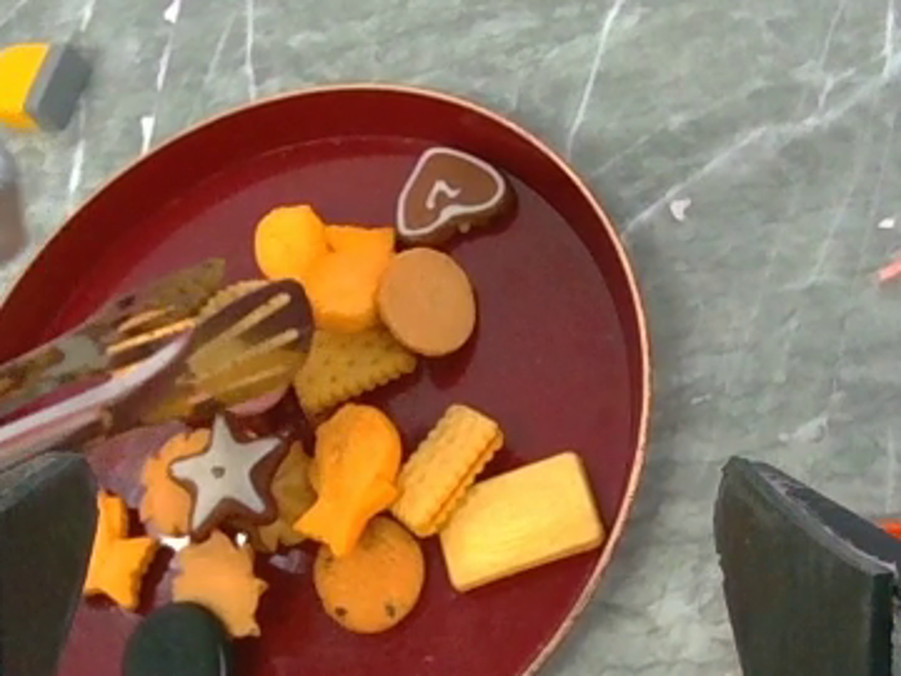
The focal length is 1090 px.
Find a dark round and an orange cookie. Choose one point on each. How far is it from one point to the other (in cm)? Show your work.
Dark round: at (178, 652), depth: about 38.6 cm
Orange cookie: at (369, 584), depth: about 38.6 cm
Gap in the image plane: about 7.2 cm
Depth gap = 38.6 - 38.6 = 0.0 cm
Total distance = sqrt(gap in the image plane^2 + depth gap^2) = sqrt(7.2^2 + 0.0^2) = 7.2 cm
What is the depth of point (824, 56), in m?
0.43
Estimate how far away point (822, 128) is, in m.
0.42
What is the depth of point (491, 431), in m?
0.38
